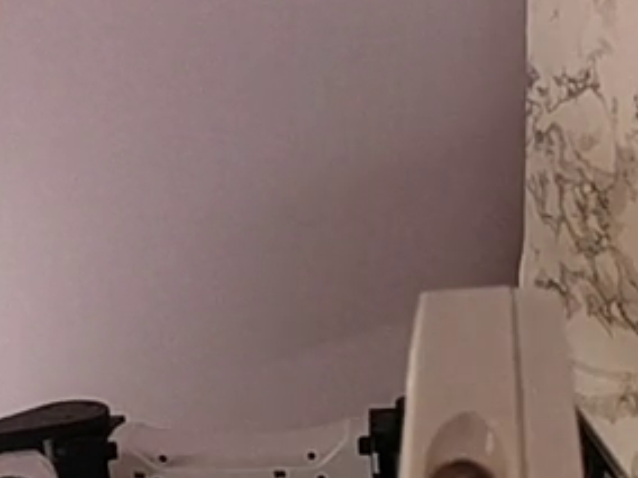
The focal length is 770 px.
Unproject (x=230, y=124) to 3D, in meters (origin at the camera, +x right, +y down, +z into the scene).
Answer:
(-0.085, -0.107, 0.727)

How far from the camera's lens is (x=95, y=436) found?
1.764 ft

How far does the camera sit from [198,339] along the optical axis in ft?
2.542

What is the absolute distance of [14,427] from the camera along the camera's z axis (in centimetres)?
51.9

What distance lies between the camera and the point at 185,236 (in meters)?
0.751

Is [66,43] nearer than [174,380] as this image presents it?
Yes

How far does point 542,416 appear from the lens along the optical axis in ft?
0.237

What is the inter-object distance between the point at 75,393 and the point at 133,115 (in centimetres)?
29.9

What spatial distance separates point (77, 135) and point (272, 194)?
20.2cm

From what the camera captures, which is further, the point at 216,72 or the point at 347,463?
the point at 216,72

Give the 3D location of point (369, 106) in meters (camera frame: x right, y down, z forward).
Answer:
(0.047, -0.124, 0.720)

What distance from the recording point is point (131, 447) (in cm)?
53.9

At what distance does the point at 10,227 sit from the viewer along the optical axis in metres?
0.753

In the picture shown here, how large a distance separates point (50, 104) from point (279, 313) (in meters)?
0.306

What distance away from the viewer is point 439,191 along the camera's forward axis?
736 mm

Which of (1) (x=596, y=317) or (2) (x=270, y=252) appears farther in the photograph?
(2) (x=270, y=252)

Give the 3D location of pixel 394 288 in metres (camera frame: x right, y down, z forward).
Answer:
(0.074, 0.049, 0.758)

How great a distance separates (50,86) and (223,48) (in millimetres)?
177

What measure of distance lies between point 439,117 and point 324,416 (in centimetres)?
32.6

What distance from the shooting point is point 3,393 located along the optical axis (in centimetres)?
79.5

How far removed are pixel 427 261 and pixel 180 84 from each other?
0.962 ft

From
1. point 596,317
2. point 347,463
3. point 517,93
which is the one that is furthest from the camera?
point 517,93

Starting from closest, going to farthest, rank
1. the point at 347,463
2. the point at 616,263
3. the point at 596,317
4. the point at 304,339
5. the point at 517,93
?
the point at 616,263 → the point at 596,317 → the point at 347,463 → the point at 517,93 → the point at 304,339
